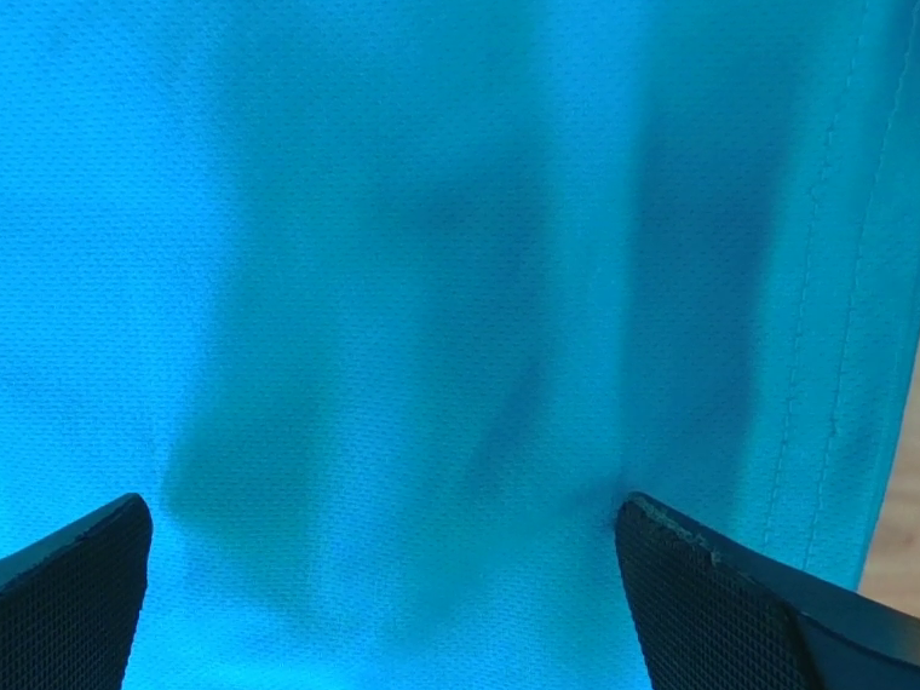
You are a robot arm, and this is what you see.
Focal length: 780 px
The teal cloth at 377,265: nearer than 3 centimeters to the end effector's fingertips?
Nope
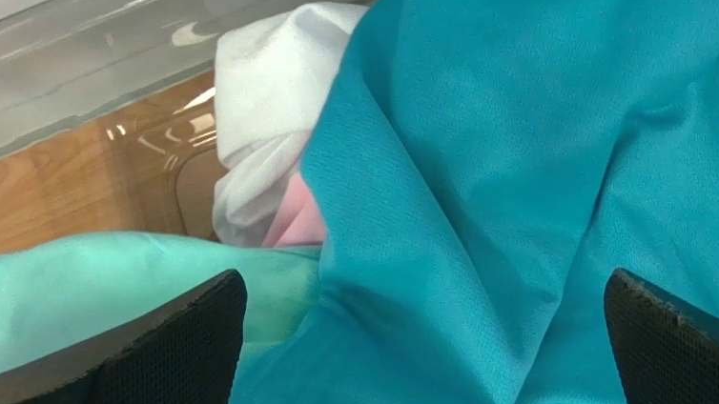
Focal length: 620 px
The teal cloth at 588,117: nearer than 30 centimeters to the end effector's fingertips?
Yep
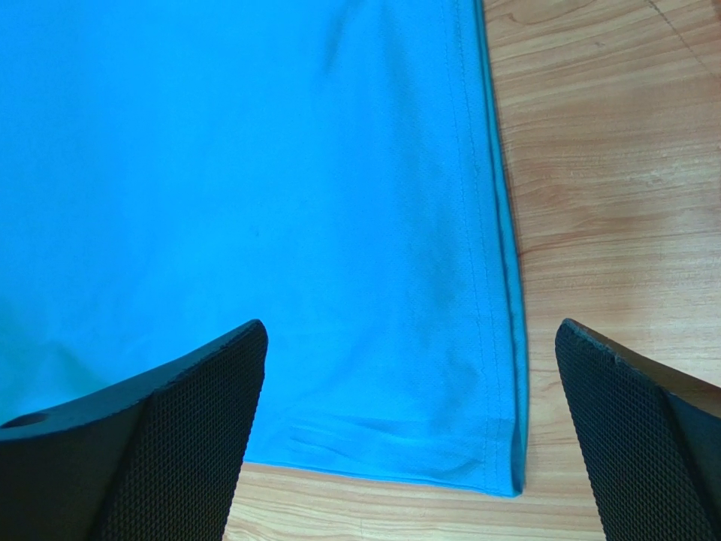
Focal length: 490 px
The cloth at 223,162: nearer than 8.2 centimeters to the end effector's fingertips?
Nope
